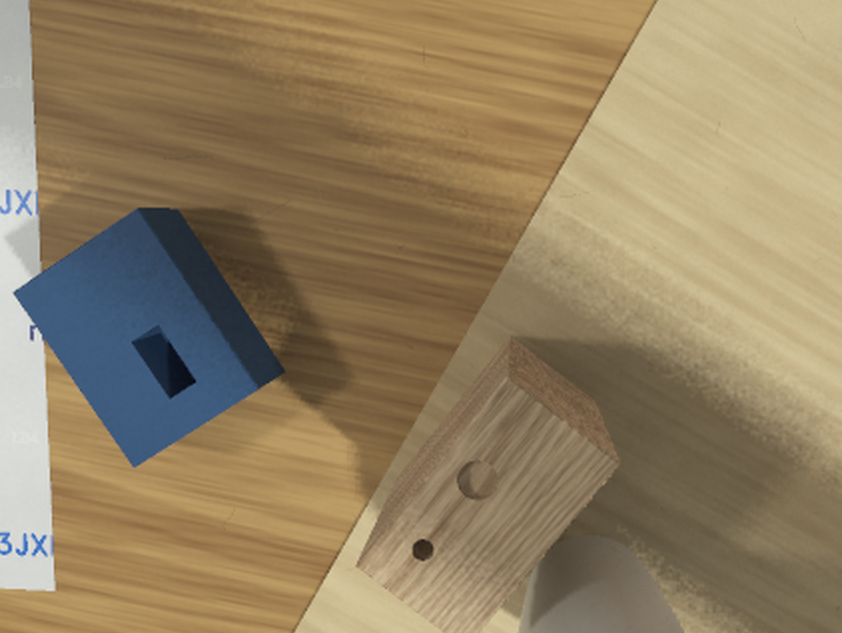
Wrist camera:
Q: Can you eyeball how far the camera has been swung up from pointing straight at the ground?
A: approximately 10 deg
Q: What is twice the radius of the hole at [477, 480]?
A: approximately 1.1 cm
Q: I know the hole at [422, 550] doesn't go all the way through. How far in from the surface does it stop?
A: approximately 0.7 cm
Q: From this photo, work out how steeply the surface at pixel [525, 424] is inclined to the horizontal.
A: approximately 0 deg
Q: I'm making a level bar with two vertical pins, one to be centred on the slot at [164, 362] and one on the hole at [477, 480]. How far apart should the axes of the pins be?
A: approximately 10.7 cm
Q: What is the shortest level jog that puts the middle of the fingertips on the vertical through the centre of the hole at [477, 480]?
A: approximately 1.8 cm
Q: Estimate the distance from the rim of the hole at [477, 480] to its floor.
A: approximately 0.3 cm
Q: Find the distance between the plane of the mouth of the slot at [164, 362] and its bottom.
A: approximately 2.1 cm
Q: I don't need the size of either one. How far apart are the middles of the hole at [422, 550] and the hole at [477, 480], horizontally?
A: approximately 2.5 cm
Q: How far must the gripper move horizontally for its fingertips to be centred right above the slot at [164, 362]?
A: approximately 12.5 cm
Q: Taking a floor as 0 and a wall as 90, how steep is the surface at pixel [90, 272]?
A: approximately 0 deg
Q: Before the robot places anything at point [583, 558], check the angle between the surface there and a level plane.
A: approximately 84 deg
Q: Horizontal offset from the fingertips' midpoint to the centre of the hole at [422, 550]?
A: approximately 3.5 cm
